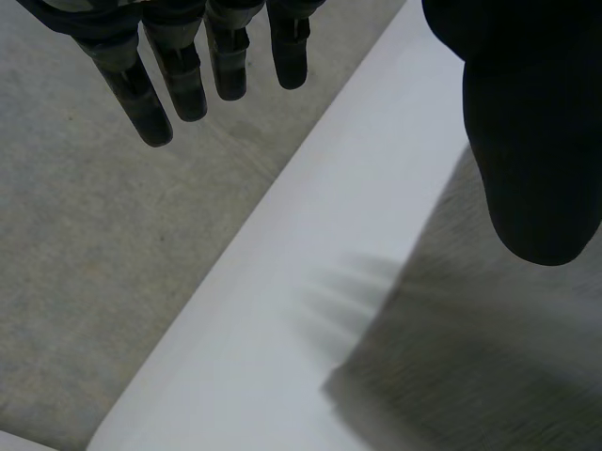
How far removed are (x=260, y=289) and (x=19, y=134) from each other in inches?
16.73

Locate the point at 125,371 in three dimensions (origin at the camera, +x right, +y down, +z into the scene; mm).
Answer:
(-296, 241, 616)

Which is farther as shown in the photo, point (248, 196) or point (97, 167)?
point (248, 196)

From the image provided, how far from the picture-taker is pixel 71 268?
57.1cm

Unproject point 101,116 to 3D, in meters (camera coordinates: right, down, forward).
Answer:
(-0.314, -0.176, 0.572)

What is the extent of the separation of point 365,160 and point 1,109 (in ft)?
1.689

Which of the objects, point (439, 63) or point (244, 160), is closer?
point (439, 63)

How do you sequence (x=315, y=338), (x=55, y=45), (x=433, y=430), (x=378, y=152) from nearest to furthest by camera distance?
1. (x=433, y=430)
2. (x=315, y=338)
3. (x=378, y=152)
4. (x=55, y=45)

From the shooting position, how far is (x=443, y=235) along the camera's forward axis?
0.269 metres

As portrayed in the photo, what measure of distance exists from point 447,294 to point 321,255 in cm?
16.3

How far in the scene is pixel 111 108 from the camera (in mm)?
578

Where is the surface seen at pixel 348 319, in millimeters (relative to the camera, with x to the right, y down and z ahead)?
(36, 71, 288)

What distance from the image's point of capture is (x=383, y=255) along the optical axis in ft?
1.002

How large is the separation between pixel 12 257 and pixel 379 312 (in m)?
0.551

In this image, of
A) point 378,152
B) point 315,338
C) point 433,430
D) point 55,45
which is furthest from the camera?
point 55,45

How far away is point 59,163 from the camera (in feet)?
1.816

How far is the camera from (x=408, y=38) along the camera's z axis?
614mm

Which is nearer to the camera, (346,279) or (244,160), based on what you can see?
(346,279)

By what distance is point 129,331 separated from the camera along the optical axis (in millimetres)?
614

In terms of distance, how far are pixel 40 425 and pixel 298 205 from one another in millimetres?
526

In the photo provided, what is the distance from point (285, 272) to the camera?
0.420 meters

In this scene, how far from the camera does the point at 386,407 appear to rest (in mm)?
215

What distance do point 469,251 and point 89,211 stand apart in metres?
0.556
